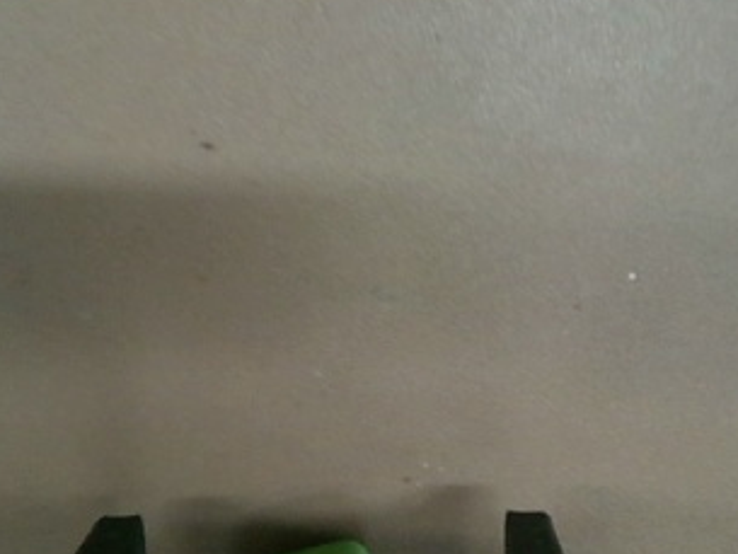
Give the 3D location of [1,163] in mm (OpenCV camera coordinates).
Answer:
(-61, -19, 156)

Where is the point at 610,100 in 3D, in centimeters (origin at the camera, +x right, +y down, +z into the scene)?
(4.3, -3.1, 16.3)

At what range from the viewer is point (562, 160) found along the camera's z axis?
0.16 m

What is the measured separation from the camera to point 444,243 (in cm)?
16.5

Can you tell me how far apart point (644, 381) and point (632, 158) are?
0.134 feet

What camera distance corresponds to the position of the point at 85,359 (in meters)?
0.16

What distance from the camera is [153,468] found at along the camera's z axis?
0.549 feet

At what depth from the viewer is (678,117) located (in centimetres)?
16.4

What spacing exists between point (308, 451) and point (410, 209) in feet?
0.15

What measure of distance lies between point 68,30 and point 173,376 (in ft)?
0.20

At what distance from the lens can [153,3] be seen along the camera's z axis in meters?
0.15

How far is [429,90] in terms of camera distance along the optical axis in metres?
0.16

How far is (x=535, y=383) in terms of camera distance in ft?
0.56

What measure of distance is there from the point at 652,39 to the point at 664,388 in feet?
0.21

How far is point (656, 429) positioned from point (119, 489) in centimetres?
9.7

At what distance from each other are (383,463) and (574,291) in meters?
0.05

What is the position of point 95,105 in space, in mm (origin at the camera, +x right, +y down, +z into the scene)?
(-46, -29, 155)

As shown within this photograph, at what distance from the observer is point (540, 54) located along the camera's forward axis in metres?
0.16
